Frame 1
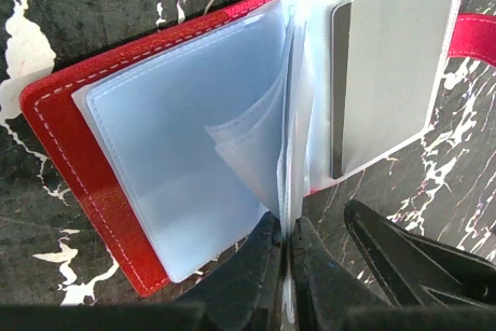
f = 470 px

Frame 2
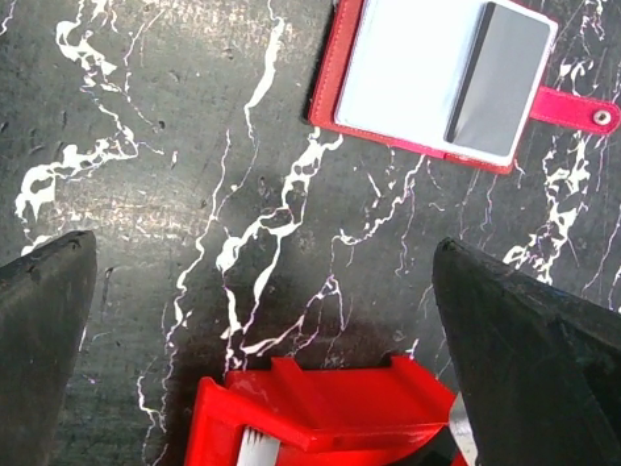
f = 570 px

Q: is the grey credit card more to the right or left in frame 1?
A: right
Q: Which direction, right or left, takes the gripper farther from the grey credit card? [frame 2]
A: left
